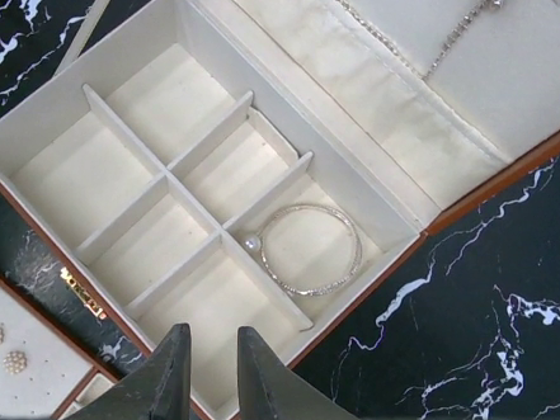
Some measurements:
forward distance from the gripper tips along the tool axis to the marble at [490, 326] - 11 centimeters
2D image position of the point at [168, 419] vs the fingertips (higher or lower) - lower
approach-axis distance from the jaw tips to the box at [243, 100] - 22 centimeters
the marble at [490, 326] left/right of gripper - right
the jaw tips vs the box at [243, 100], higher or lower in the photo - lower
